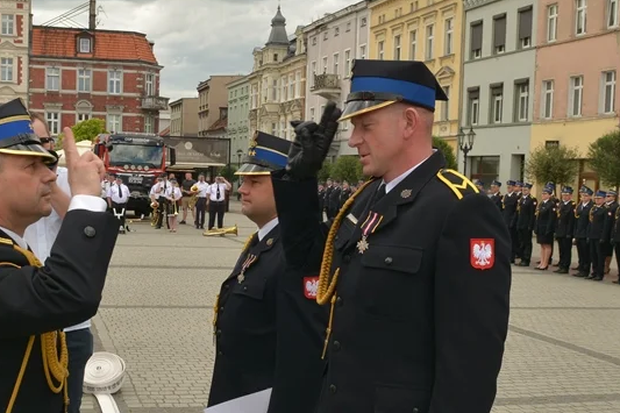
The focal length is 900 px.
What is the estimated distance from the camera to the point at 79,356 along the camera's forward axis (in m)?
4.72

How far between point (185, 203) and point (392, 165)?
34832 millimetres

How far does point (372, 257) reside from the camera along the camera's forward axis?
2.95 m

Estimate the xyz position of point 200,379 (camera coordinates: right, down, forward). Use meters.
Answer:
(-1.06, 1.68, 8.65)

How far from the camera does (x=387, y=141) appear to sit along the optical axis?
3101 mm

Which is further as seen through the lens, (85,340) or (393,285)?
(85,340)

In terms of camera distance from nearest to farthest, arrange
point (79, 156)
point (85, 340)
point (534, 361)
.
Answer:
point (79, 156), point (85, 340), point (534, 361)

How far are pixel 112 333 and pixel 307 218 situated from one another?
7858 millimetres

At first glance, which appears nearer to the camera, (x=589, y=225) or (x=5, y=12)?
(x=589, y=225)

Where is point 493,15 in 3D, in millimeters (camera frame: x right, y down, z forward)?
(8939, -9294, 44980)

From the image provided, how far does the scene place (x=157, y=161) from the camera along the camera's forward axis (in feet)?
118

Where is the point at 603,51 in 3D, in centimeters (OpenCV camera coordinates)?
(1168, -616, 3698)

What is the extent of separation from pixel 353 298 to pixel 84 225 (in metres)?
0.96

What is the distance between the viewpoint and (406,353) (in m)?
2.86

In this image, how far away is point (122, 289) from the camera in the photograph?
15145 millimetres

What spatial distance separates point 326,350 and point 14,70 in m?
77.5

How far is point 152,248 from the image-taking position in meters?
23.7

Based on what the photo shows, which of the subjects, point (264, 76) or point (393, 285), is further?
point (264, 76)

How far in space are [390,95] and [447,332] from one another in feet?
2.70

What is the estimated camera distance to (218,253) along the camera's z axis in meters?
23.0

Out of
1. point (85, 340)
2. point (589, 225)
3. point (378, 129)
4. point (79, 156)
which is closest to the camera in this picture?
point (79, 156)

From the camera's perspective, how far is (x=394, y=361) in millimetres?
2871

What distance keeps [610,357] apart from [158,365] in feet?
17.4
